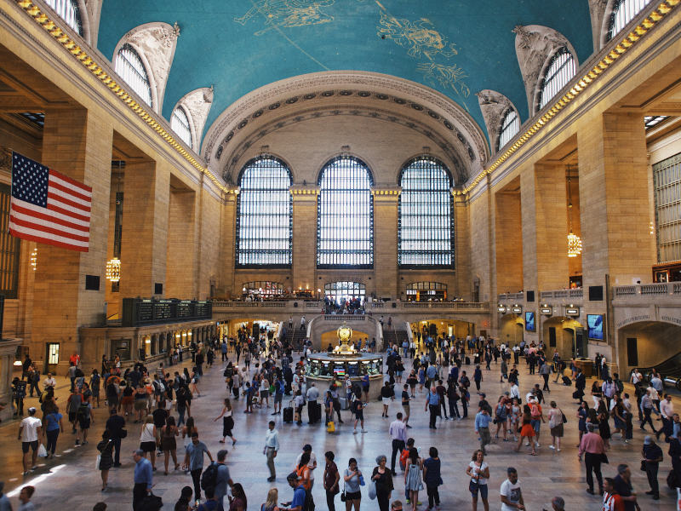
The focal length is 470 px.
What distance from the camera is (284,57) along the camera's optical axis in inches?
1291

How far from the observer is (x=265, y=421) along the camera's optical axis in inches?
494

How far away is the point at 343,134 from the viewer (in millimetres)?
43906

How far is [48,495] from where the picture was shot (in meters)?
7.61

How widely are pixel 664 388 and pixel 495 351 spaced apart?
8.90 metres

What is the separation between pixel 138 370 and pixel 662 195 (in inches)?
1158

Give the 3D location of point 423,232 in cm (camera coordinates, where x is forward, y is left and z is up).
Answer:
(4412, -772, 210)

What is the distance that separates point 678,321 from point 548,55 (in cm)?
1639

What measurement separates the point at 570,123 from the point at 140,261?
23.8 meters

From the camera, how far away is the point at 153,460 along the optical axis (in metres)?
8.66

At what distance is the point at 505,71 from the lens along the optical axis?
2894 cm

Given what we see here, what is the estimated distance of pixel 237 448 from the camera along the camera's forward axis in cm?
1013

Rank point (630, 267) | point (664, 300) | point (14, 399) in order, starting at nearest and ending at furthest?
point (14, 399)
point (664, 300)
point (630, 267)

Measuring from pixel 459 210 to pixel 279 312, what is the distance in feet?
64.9

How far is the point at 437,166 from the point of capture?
146ft

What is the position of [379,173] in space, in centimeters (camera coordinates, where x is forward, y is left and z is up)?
(4375, -357, 758)

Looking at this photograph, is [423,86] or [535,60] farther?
[423,86]

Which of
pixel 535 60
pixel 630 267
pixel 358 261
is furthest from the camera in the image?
pixel 358 261

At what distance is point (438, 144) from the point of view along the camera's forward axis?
4381 centimetres

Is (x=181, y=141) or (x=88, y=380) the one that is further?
(x=181, y=141)

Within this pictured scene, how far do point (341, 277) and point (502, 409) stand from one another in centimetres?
3271

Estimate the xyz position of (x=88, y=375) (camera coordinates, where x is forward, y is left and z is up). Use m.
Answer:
(18.66, 9.93, -4.70)

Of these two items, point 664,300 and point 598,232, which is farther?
point 598,232
